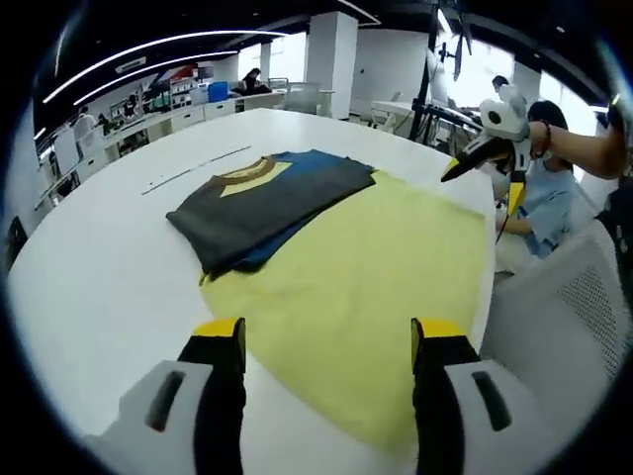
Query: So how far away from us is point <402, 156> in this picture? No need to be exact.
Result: about 48 cm
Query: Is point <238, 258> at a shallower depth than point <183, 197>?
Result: yes
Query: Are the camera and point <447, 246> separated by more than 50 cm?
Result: no
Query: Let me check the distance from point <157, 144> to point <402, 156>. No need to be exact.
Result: about 88 cm
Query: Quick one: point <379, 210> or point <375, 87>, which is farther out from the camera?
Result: point <375, 87>
